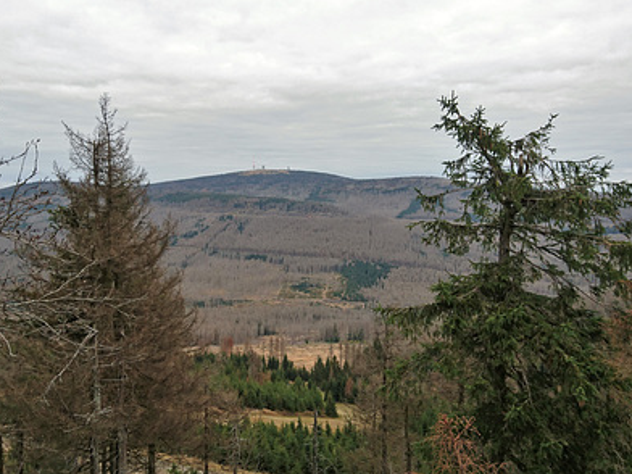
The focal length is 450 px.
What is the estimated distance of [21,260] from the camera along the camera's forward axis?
10.8 feet

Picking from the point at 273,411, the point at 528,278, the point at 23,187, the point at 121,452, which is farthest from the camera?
the point at 273,411

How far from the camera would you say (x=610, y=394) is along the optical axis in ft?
21.7

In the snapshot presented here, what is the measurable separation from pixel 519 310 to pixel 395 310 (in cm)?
193

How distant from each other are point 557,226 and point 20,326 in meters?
7.23

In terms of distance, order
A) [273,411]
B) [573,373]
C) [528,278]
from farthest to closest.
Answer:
[273,411] → [528,278] → [573,373]

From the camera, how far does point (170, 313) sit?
10.5m

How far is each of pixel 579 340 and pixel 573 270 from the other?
1.08 metres

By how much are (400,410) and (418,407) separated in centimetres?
71

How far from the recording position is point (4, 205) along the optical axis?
3.02 metres

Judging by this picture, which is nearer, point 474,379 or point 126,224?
point 474,379

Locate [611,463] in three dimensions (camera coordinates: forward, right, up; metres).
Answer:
(6.59, 4.03, -3.12)

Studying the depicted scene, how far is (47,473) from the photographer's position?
1061 cm

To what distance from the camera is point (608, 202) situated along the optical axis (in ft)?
22.5

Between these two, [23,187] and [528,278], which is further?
[528,278]

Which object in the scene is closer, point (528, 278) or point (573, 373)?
point (573, 373)

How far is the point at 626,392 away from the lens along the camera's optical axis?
21.3ft

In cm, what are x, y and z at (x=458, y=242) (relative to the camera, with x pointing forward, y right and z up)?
(783, 237, -9)

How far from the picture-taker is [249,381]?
44.2m

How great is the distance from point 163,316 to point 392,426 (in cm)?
1155

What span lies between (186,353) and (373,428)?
9643mm

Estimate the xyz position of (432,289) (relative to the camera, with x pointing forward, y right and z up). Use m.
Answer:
(7.32, 1.82, -0.83)

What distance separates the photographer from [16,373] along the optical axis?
8.21 meters
